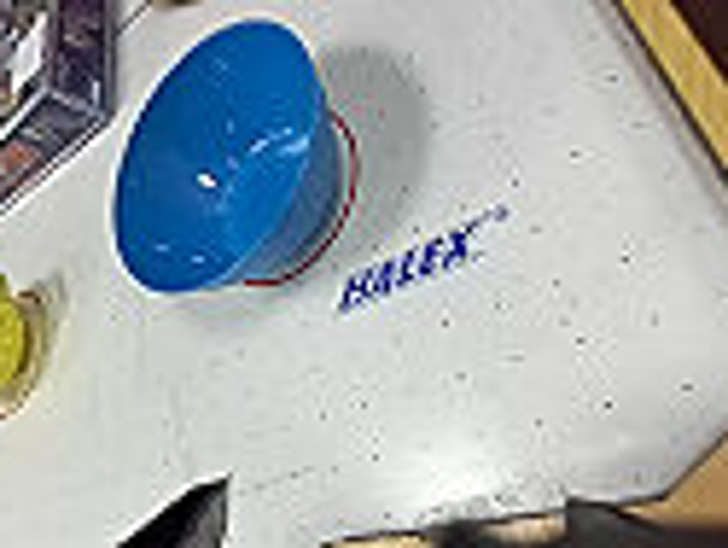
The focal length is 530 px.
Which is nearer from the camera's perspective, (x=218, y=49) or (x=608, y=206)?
(x=608, y=206)

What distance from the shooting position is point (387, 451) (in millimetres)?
248

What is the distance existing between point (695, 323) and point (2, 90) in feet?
1.885

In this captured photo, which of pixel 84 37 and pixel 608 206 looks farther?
pixel 84 37

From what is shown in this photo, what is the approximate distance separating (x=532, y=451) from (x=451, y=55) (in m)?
0.199

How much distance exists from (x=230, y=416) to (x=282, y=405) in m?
0.041

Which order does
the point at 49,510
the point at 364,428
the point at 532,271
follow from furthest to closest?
1. the point at 49,510
2. the point at 364,428
3. the point at 532,271

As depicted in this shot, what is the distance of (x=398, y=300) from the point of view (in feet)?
0.868

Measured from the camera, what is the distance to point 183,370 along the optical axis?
1.108 feet

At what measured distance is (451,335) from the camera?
0.806 feet

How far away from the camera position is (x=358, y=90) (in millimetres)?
312

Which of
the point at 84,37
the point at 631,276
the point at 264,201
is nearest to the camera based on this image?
the point at 631,276

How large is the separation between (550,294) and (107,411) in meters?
0.315

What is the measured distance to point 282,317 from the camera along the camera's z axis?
30.3cm

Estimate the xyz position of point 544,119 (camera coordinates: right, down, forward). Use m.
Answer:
(0.081, -0.070, 0.247)

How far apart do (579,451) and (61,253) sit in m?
0.450

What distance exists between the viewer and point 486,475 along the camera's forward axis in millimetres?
223

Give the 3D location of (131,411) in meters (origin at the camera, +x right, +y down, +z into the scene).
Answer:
(-0.164, 0.097, 0.357)

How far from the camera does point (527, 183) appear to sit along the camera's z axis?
0.244 metres

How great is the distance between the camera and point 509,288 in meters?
0.236

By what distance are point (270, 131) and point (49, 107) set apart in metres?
0.251

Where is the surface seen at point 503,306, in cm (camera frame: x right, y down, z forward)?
(6.0, 1.4, 23.6)

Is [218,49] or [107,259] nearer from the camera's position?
[218,49]
